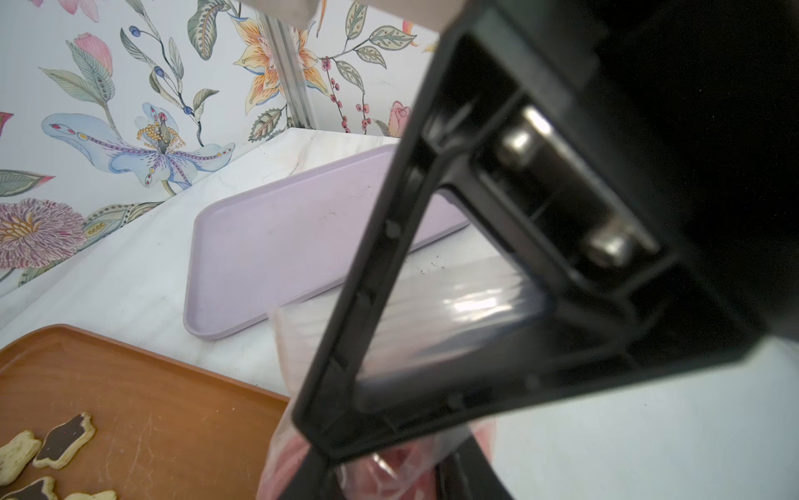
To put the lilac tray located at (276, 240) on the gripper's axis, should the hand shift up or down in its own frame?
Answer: To aim directly at the lilac tray located at (276, 240), the end effector must shift, in its own frame, down.
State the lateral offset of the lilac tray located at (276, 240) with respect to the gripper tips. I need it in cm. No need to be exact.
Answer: Relative to the jaws, the side-to-side position of the lilac tray located at (276, 240) is 14 cm left.
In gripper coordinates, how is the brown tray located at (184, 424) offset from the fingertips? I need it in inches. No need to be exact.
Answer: Using the gripper's own axes, the move from the fingertips to the brown tray located at (184, 424) is 6 in left, 4 in down and 2 in forward.
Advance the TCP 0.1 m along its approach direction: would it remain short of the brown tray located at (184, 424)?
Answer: No.
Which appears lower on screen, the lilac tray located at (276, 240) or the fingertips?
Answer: The fingertips are lower in the camera image.
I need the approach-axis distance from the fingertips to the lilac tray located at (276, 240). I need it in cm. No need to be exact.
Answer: Counting only the direction the gripper points, the lilac tray located at (276, 240) is ahead of the jaw tips by 22 cm.
